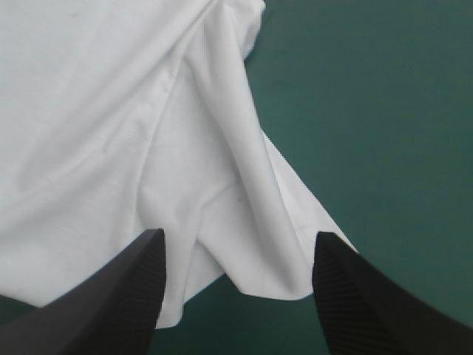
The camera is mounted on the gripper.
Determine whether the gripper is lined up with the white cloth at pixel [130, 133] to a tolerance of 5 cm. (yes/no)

No.

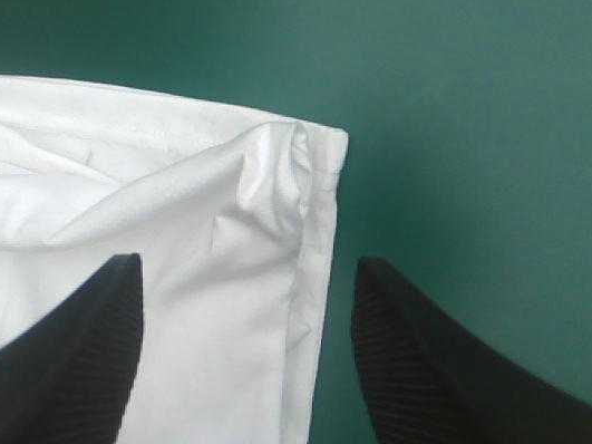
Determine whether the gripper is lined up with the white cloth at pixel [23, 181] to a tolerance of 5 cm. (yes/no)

No.

